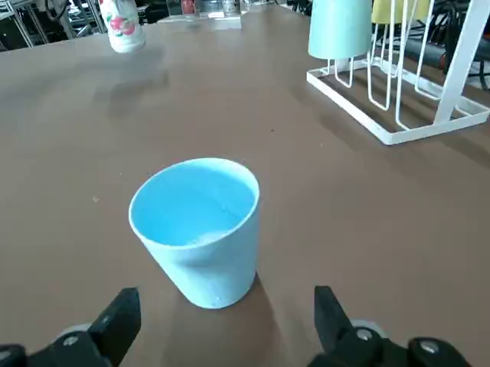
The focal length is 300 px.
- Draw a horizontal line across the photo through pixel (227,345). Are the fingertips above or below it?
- above
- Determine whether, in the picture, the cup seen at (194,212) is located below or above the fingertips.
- above
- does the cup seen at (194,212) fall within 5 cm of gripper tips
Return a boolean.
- false
